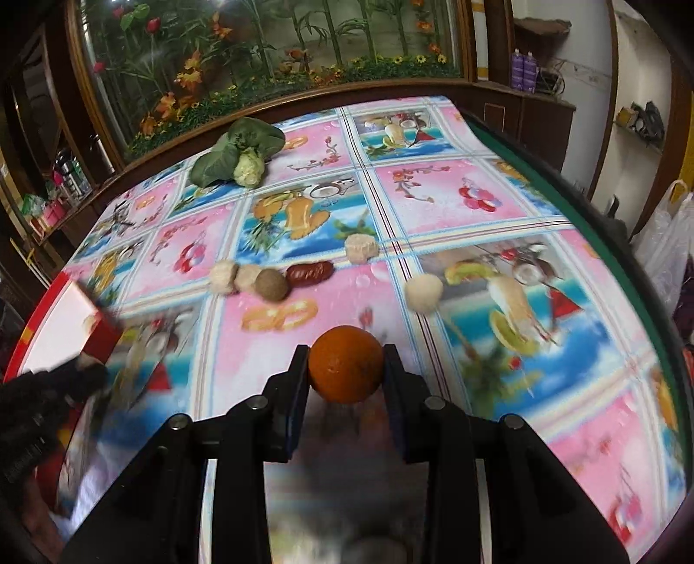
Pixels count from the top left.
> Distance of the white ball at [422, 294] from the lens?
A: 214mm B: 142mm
B: 142mm
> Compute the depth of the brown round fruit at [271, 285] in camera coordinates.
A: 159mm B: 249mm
A: 159mm
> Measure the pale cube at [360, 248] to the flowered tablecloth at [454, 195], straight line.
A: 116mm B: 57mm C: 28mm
A: 116mm
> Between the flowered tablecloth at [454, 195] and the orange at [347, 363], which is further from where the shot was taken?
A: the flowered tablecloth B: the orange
A: the flowered tablecloth
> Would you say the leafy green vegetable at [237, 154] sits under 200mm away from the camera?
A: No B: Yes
A: No
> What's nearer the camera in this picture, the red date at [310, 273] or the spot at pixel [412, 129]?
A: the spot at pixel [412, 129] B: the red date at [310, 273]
B: the red date at [310, 273]
